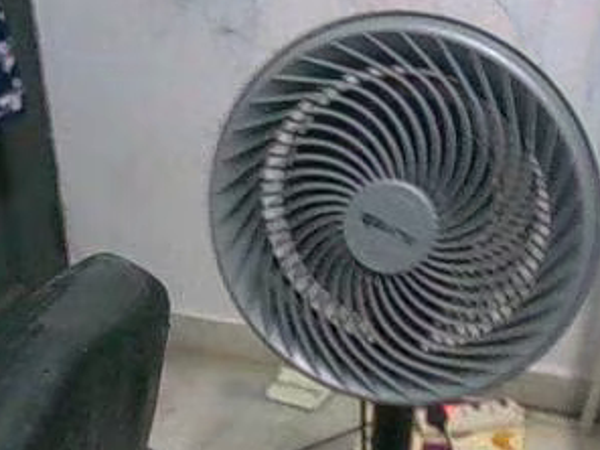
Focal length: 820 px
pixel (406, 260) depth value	52.0 centimeters
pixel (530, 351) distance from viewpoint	51.6 centimeters
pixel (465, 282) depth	52.4 centimeters
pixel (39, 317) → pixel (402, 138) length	45.3 centimeters
